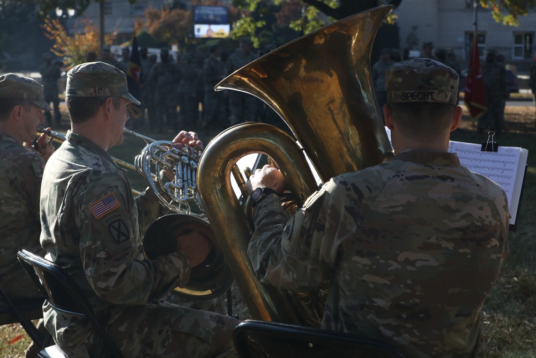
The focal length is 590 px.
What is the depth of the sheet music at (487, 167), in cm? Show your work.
Edges: (448, 151), (518, 164)
Real size ≈ 31.7 cm
Size in the image = √((518 − 448)² + (164 − 151)²) = 71 px
Distance = focal length × real size / size in the image = 590 × 31.7 / 71 = 263.4 cm
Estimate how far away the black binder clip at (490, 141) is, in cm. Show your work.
Edges: (490, 130), (490, 152)
Real size ≈ 9.5 cm
Size in the image = 152 − 130 = 22 px
Distance = focal length × real size / size in the image = 590 × 9.5 / 22 = 254.8 cm
